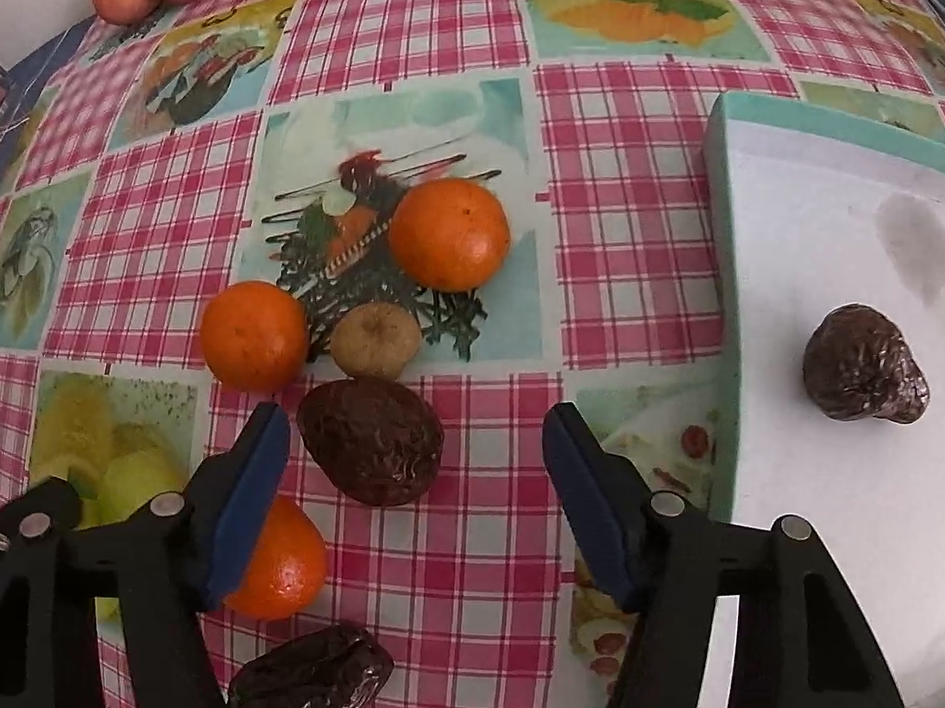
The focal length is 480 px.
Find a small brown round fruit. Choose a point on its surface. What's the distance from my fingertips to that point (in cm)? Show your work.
Where the fingertips would meet: at (416, 419), depth ≈ 12.9 cm
Small brown round fruit: at (377, 338), depth ≈ 13.0 cm
Ahead = object depth - fingertip depth = 13.0 - 12.9 = 0.1 cm
Right of the fingertips ≈ -1.1 cm
Down from the fingertips ≈ -2.3 cm
Straight-line distance = √(ahead² + right² + down²) = √(0.1² + (-1.1)² + (-2.3)²) = 2.6 cm
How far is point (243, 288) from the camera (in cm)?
14.0
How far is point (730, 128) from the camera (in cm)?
13.3
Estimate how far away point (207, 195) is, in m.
0.197
